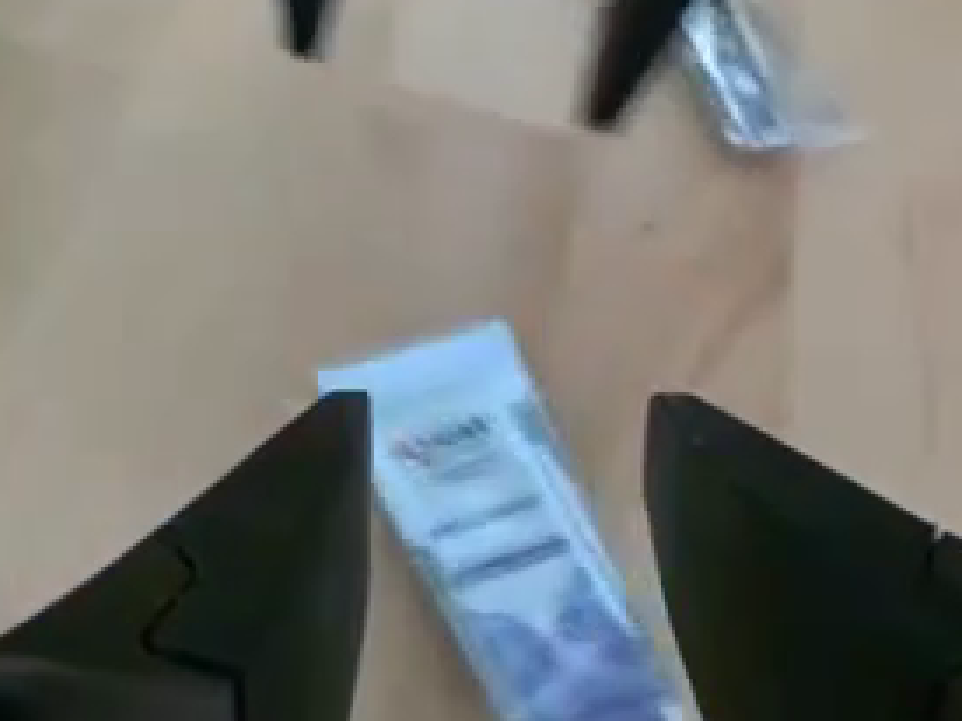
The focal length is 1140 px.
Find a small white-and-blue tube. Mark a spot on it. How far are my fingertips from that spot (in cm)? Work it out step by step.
Where the fingertips would meet: pixel (516, 453), depth ≈ 11.0 cm
Small white-and-blue tube: pixel (515, 568), depth ≈ 17.4 cm
Ahead = object depth − fingertip depth = 17.4 − 11.0 = 6.4 cm
Right of the fingertips ≈ 0.6 cm
Down from the fingertips ≈ 2.9 cm
Total distance = √(ahead² + right² + down²) = √(6.4² + 0.6² + 2.9²) = 7.1 cm
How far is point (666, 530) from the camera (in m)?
0.099
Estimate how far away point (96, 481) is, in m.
0.186
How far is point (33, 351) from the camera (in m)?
0.197
